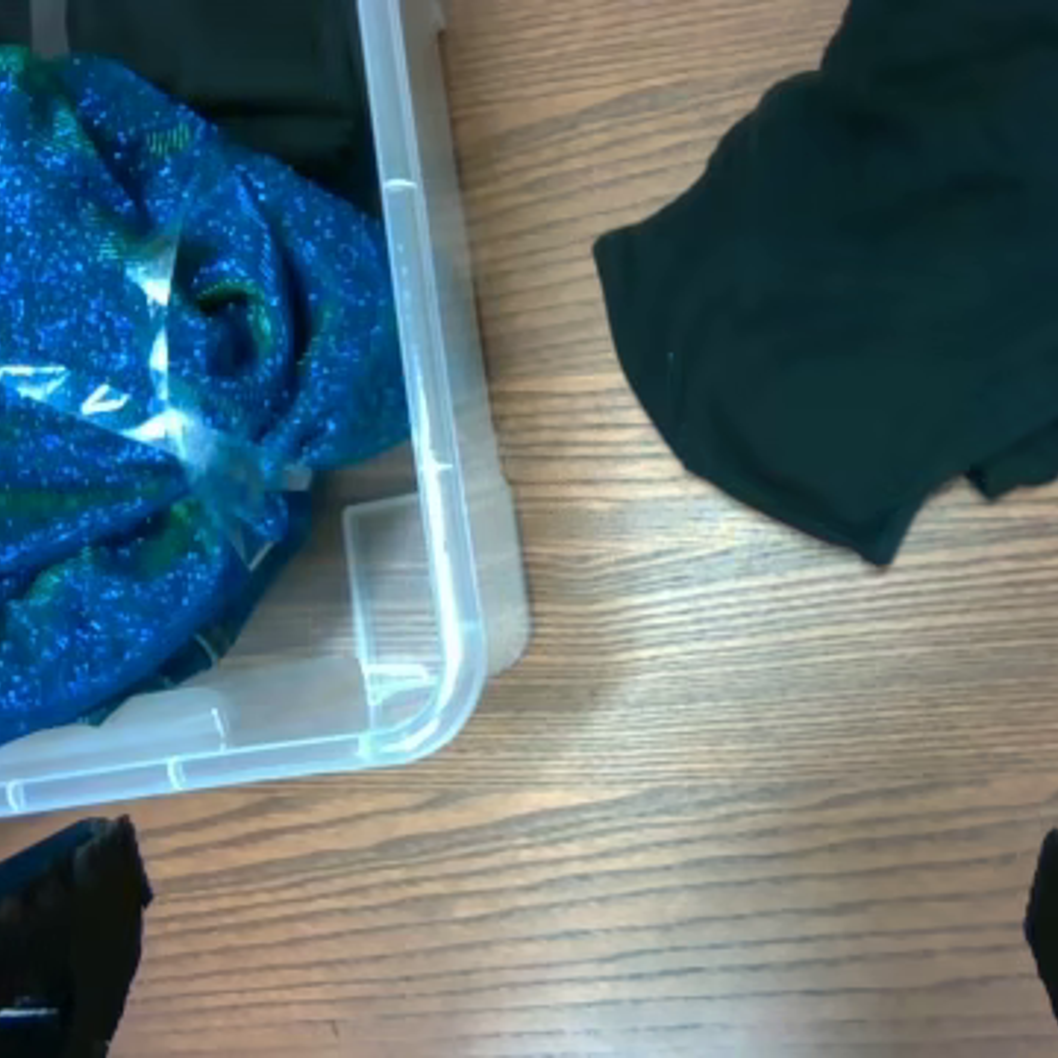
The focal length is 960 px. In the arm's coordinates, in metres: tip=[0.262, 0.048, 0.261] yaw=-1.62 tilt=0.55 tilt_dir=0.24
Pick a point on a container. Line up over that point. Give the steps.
Container: pixel (389, 627)
Where the gripper would land: (711, 687)
Gap right in the picture ≈ -0.128 m
Gap up in the picture ≈ 0.022 m
Picture right, in the arm's axes = (cos(yaw), sin(yaw)) = (cos(-1.62), sin(-1.62)) = (-0.049, -0.999)
Picture up, in the arm's axes = (-sin(yaw), cos(yaw)) = (0.999, -0.049)
Move = gap right * picture right + gap up * picture up = -0.128 * (-0.049, -0.999) + 0.022 * (0.999, -0.049) = (0.028, 0.127) m
Goal = tip + move = (0.262, 0.048) + (0.028, 0.127) = (0.290, 0.175) m
Length of the move = sqrt(0.028^2 + 0.127^2) = 0.130 m
Lined up before the move (within 0.02 m)? 0.130 >= 0.02, so no
